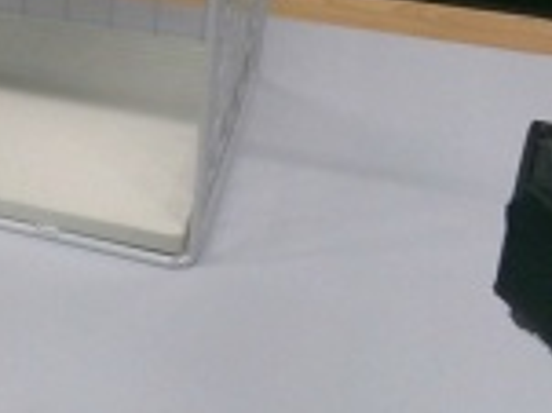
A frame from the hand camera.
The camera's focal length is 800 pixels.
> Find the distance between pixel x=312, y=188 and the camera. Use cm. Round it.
Its depth is about 36 centimetres.
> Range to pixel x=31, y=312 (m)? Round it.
Depth: 0.28 metres.
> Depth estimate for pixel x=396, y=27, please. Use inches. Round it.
Close to 21 inches.
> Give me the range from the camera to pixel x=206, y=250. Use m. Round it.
Maybe 0.32 metres.
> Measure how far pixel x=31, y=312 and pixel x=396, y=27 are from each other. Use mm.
Somewhere around 332 millimetres.
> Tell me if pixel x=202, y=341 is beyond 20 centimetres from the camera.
yes
